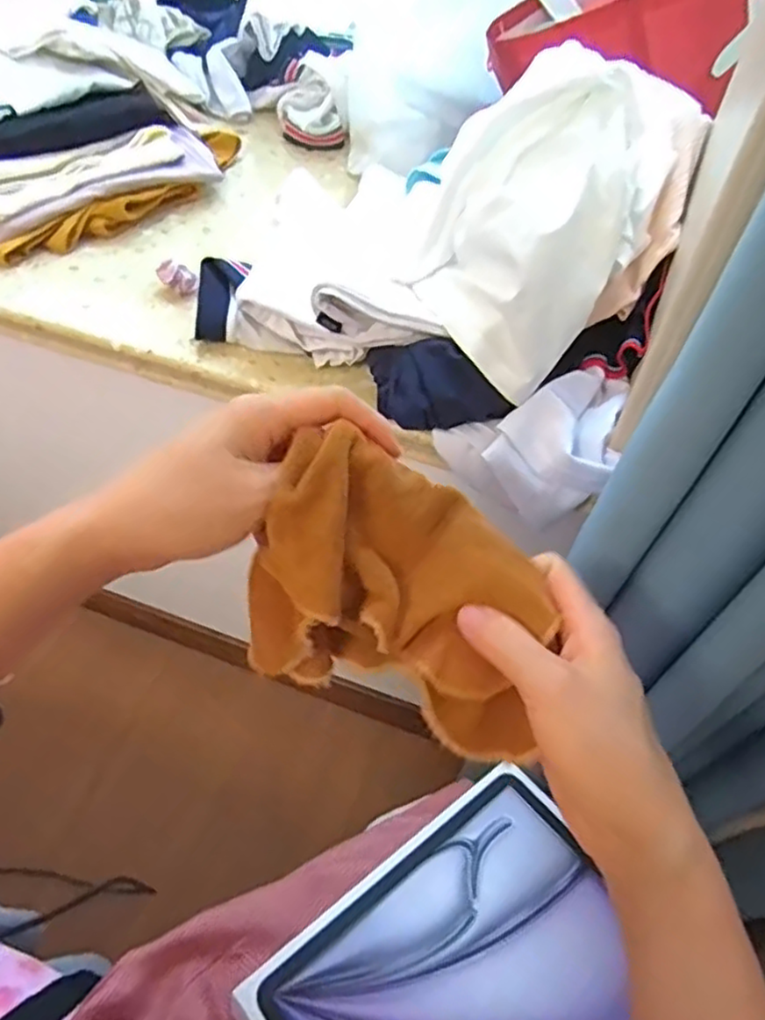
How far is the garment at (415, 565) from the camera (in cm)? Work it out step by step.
Edge pixels: (261, 524), (555, 644)
Real span: about 16.0 cm
Span in the image = sqrt((555 - 261)^2 + (644 - 524)^2) = 318 px
Focal length: about 690 px
Distance from the camera = focal length * real span / span in the image = 690 * 16.0 / 318 = 34.7 cm
